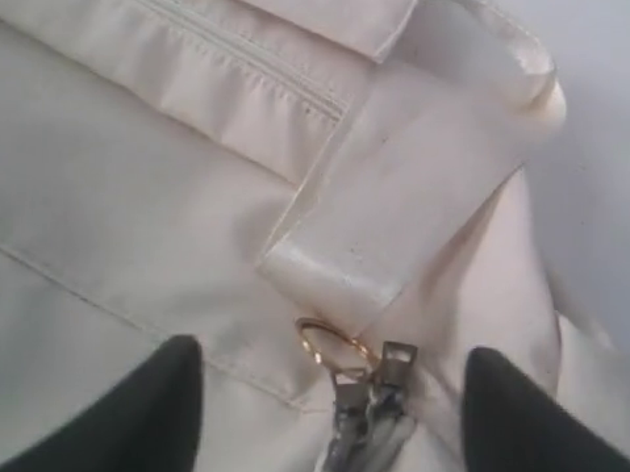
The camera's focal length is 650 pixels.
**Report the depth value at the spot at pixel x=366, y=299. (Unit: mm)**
I'd say 218 millimeters.

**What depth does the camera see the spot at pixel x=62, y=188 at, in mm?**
About 254 millimeters from the camera.

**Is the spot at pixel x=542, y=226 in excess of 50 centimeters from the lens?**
no

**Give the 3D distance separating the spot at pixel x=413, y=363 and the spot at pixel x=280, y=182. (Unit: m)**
That's roughly 0.092 meters.

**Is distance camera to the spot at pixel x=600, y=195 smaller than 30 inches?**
yes

